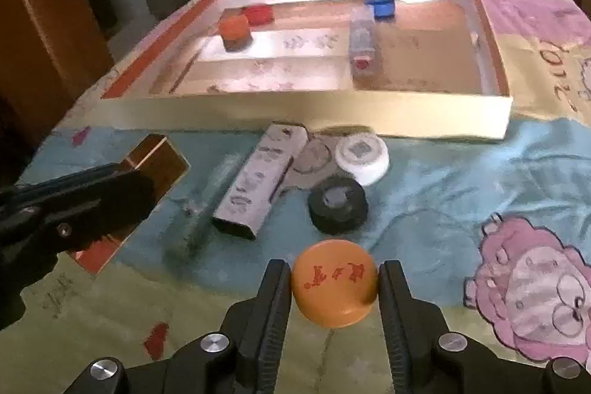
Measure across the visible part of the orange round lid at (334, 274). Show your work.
Actual span ≈ 3.0 cm
Edge pixels: (334, 239), (334, 328)
Span in the image = 328 - 239 = 89 px
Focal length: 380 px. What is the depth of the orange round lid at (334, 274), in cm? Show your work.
Distance = focal length · actual span / span in the image = 380 · 3.0 / 89 = 12.8 cm
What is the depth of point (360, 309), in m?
0.114
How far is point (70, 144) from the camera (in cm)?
27.3
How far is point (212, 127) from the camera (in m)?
0.252
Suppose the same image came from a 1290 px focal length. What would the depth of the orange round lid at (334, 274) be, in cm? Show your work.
Distance = focal length · actual span / span in the image = 1290 · 3.0 / 89 = 43.5 cm
